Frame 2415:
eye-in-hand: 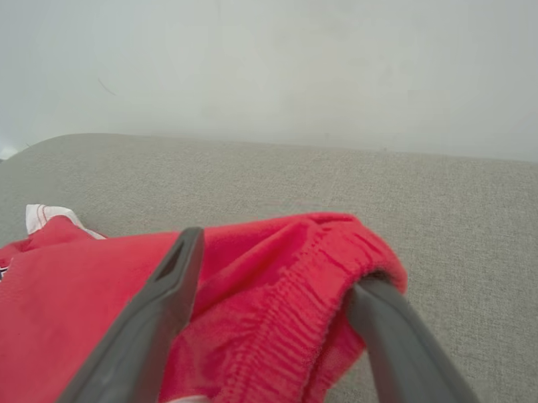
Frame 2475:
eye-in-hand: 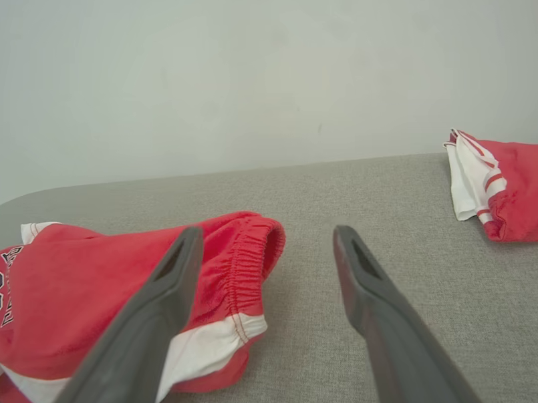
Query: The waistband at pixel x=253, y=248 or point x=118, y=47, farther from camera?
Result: point x=118, y=47
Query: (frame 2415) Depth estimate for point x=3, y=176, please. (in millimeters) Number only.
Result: 432
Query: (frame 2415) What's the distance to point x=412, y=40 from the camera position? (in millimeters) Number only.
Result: 360
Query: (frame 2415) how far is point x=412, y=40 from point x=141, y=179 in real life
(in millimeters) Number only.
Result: 334
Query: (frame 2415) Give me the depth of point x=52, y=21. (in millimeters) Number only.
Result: 567
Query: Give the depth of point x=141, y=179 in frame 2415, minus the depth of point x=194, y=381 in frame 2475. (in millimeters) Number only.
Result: 173
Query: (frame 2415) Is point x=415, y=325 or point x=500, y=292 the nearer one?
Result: point x=415, y=325
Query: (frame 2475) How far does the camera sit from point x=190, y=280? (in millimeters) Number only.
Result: 90
